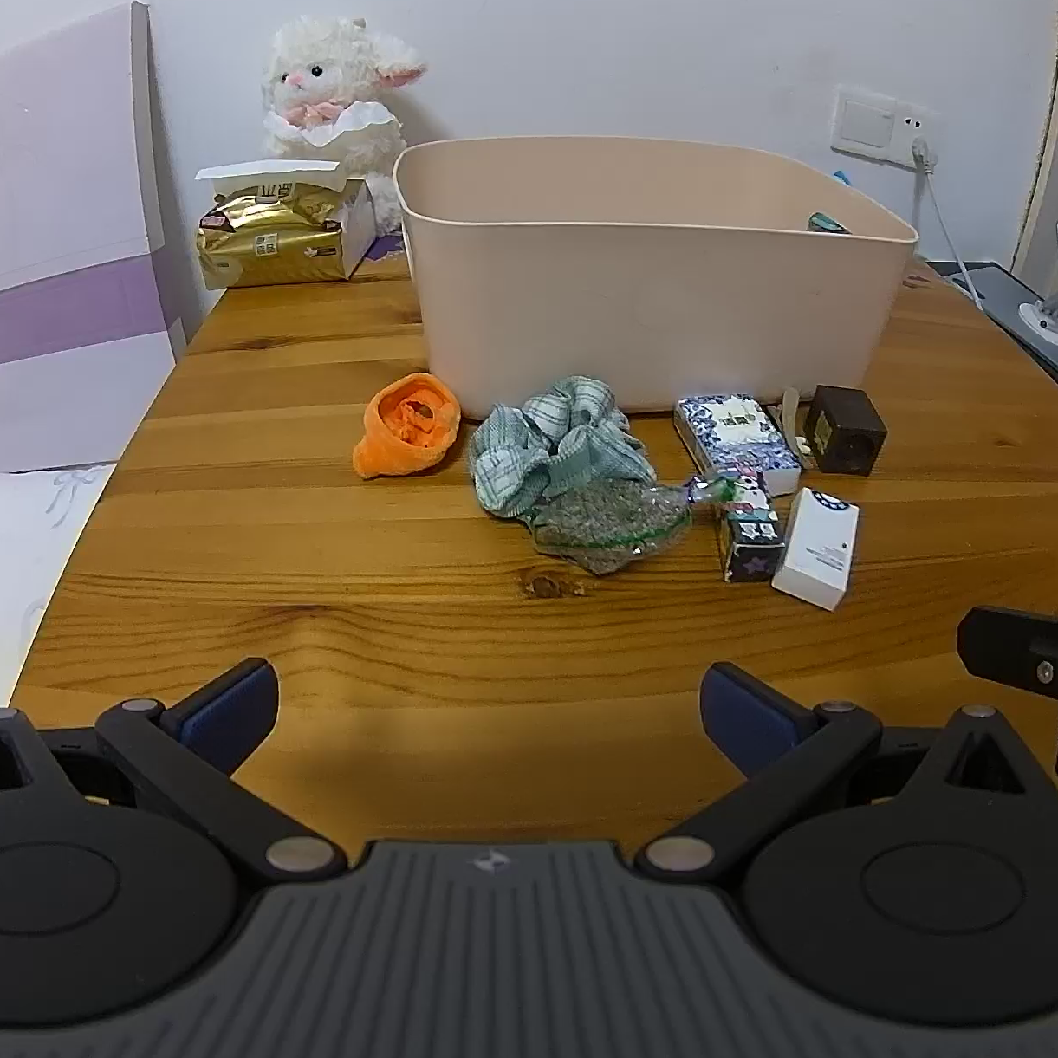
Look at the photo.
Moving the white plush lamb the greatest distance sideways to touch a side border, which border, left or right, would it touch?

right

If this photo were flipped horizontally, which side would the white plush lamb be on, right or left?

right

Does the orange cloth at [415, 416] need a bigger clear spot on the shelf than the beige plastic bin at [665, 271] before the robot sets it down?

no

